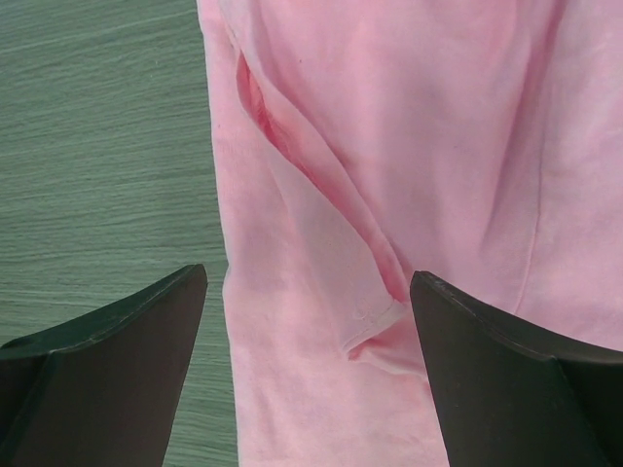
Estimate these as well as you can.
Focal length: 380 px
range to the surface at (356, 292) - 7in
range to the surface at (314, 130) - 8in
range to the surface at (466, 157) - 7in
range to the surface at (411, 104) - 7in
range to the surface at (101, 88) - 9in
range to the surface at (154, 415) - 4in
